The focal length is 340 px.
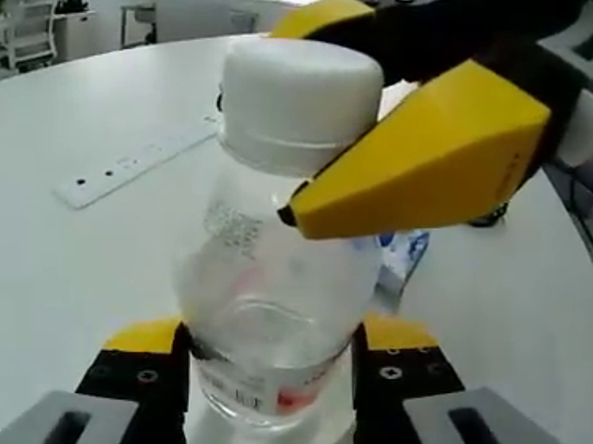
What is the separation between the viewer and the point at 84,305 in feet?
0.62

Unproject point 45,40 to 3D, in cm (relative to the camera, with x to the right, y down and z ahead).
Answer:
(-222.4, -153.1, 199.6)

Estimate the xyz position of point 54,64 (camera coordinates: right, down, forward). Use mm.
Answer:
(-2308, -1432, 2300)

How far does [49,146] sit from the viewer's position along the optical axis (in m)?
0.33

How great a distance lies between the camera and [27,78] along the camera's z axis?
1.746 feet

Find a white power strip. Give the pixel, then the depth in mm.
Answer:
[135,159], 344 mm

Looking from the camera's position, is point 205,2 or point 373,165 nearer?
point 373,165

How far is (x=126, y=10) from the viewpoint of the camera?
2.22m

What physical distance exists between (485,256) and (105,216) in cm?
37.6

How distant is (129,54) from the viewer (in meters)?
0.78

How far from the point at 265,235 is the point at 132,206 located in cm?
25.0

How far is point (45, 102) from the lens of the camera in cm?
43.6

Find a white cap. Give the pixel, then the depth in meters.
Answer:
[298,105], 0.053 meters

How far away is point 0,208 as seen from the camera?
0.23m

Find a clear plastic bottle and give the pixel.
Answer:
[271, 305]

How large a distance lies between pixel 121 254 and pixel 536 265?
1.381ft

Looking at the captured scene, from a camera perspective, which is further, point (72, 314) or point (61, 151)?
point (61, 151)

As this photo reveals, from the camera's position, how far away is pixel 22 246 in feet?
0.68

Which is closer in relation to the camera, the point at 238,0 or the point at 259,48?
the point at 259,48

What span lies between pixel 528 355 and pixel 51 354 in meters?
0.34
